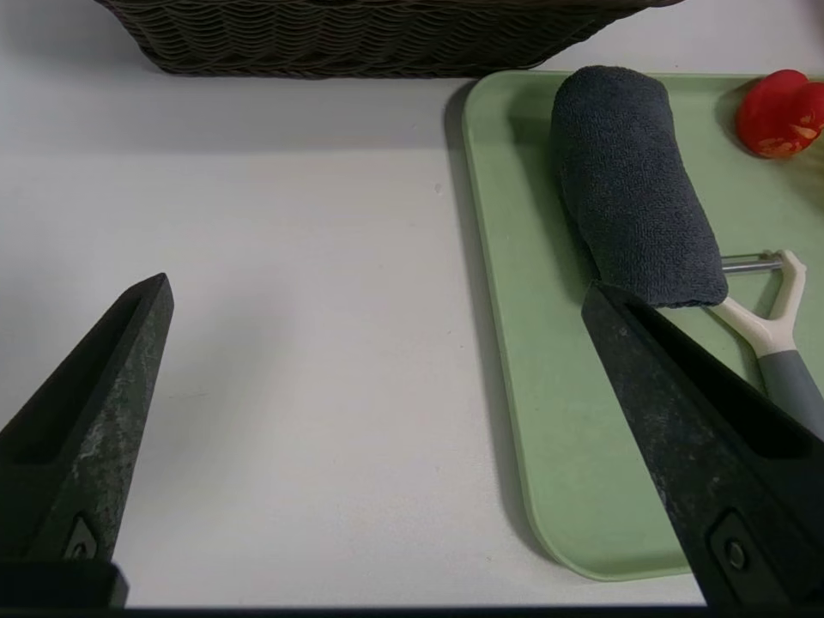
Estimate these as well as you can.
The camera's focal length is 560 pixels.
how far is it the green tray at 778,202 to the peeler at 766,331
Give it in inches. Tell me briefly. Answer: The distance from the green tray at 778,202 to the peeler at 766,331 is 3.7in.
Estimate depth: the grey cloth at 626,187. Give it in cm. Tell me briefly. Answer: The grey cloth at 626,187 sits 26.4cm from the camera.
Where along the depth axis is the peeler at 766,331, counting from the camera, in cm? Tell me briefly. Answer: Measured from the camera, the peeler at 766,331 is 28.2cm away.
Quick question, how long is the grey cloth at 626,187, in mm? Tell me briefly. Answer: The real-world length of the grey cloth at 626,187 comes to approximately 129mm.
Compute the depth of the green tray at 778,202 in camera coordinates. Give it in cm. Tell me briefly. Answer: The camera is separated from the green tray at 778,202 by 32.4cm.
